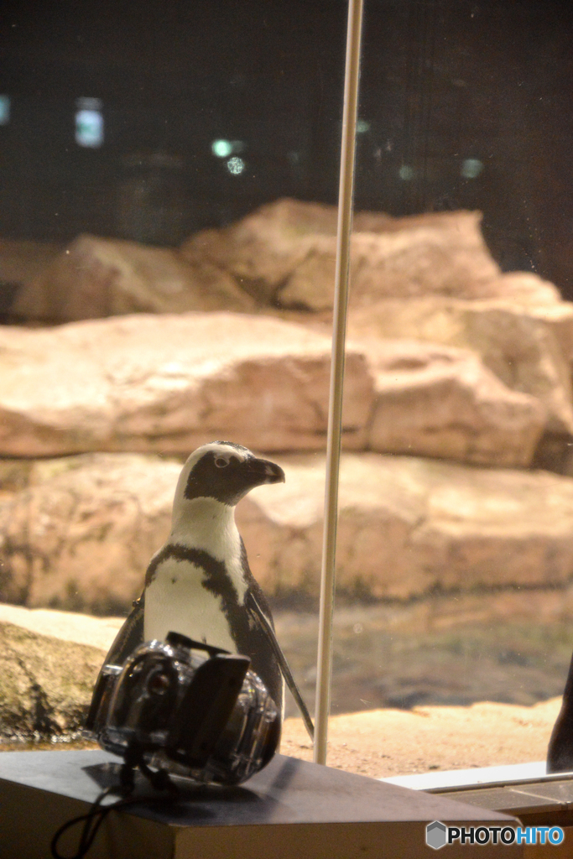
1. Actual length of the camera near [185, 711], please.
Estimated 0.17m.
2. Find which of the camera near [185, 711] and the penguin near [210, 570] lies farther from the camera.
The farther one is the penguin.
